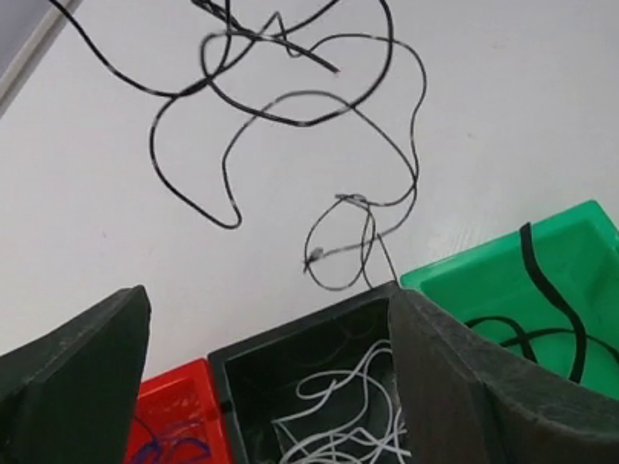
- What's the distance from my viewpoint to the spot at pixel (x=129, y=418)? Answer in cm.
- 13.2 cm
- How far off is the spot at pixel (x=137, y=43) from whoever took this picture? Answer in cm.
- 60.7 cm
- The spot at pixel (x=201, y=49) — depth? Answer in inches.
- 22.9 in
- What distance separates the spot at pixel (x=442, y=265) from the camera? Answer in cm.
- 34.2 cm
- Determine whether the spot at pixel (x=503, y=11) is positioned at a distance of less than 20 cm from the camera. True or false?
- false
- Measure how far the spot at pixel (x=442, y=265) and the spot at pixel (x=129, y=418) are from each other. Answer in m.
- 0.241 m
